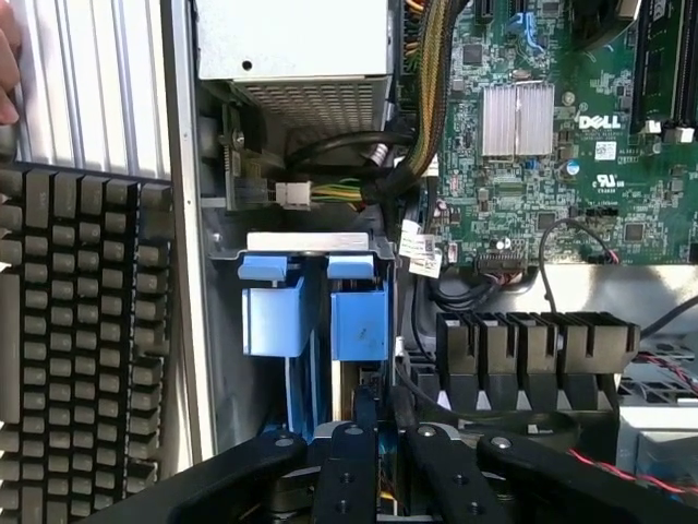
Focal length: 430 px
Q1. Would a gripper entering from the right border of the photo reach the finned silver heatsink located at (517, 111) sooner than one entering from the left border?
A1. Yes.

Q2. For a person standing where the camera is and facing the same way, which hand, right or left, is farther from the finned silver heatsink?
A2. Left.

